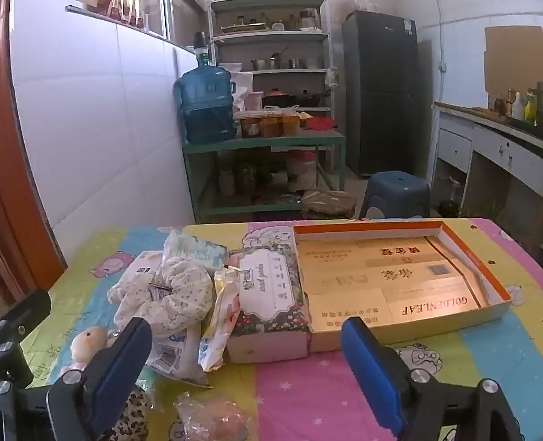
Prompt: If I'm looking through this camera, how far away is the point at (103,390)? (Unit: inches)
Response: 2.3 inches

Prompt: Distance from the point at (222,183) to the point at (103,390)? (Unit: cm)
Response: 205.5 centimetres

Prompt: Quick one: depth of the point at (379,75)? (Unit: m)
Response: 1.924 metres

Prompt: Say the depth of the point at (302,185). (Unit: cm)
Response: 197.7 centimetres

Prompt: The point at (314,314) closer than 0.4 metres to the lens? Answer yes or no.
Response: Yes

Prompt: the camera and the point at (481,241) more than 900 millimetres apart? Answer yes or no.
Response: No

